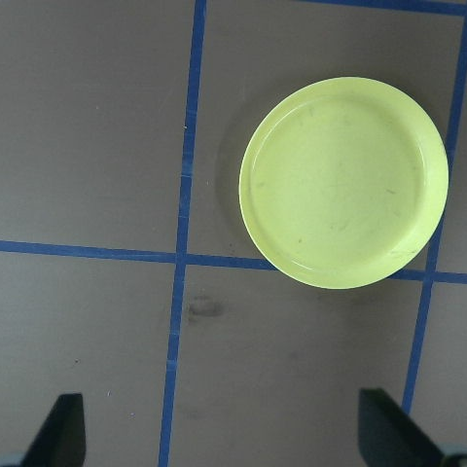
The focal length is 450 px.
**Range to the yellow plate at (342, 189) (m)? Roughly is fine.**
0.41 meters

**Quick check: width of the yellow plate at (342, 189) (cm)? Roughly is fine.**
19 centimeters

